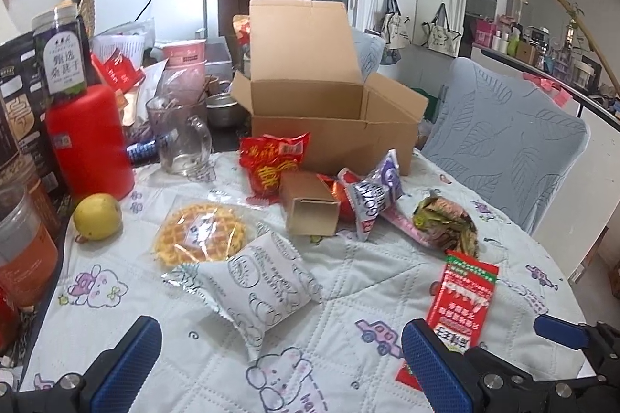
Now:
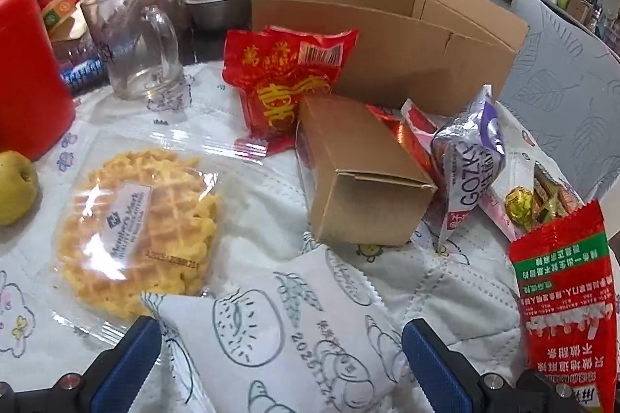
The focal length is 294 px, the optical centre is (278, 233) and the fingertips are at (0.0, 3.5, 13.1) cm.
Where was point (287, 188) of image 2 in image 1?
[275, 217]
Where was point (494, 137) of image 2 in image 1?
[388, 178]
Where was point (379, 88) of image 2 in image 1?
[326, 163]
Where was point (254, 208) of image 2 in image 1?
[260, 228]
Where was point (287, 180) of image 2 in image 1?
[275, 215]
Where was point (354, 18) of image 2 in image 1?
[308, 124]
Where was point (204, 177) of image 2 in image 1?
[237, 215]
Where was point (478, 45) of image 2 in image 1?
[387, 125]
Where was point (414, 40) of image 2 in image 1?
[344, 132]
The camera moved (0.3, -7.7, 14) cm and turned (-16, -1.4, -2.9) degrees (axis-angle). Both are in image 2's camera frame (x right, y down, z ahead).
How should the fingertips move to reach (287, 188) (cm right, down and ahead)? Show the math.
Match in image 1: (275, 217)
Lens distortion: small
Corrected for the turn = (275, 217) rotated by (16, 1.4, 2.9) degrees = (285, 131)
Disparity in y = 131 - 188 = -57 px
Pixels from centre = 131 - 233 = -102 px
Depth = (focal length * move down - pixels from centre * move ahead) / disparity = (294 * (-7.7) - (-102) * 14) / (-57) = (-2263.8 - (-1428)) / (-57) = -835.8 / (-57) = 14.7 cm
Right of the camera = (x - centre x) * depth / focal length = (287 - 278) * 14.7 / 294 = 0.4 cm
Down from the camera = (y - centre y) * depth / focal length = (188 - 233) * 14.7 / 294 = -2.2 cm
Offset = (right, down, depth) - fingertips = (0.4, -2.2, 14.7) - (0.0, 3.5, 13.1) = (0.4, -5.7, 1.6) cm
Between the fingers? no
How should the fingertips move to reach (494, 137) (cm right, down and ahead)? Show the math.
Match in image 1: (388, 178)
Lens distortion: too large to triangulate
Depth by eye ~ 13.6 cm
Right of the camera ~ 13.1 cm
Down from the camera ~ -5.8 cm
Offset = (right, down, depth) - fingertips = (13.1, -5.8, 13.6) - (0.0, 3.5, 13.1) = (13.1, -9.3, 0.5) cm
Between the fingers? no
